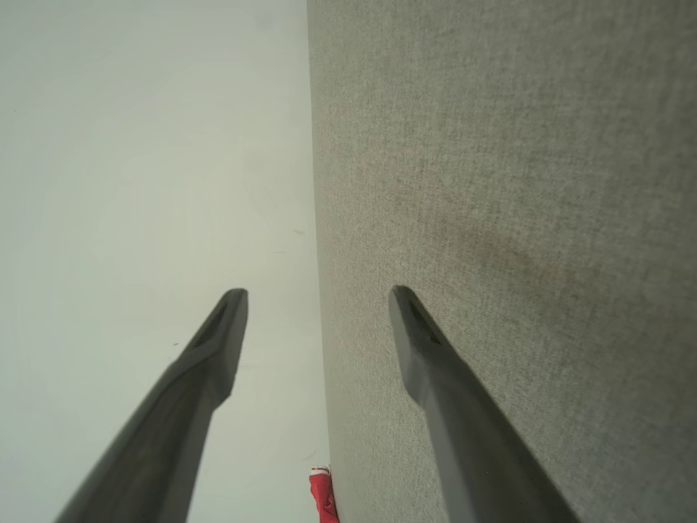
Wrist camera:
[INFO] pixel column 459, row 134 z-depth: 12.6 cm
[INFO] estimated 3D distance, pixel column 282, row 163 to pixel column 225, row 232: 14.0 cm
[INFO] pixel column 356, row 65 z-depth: 19.7 cm
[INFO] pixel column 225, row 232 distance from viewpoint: 55.0 cm
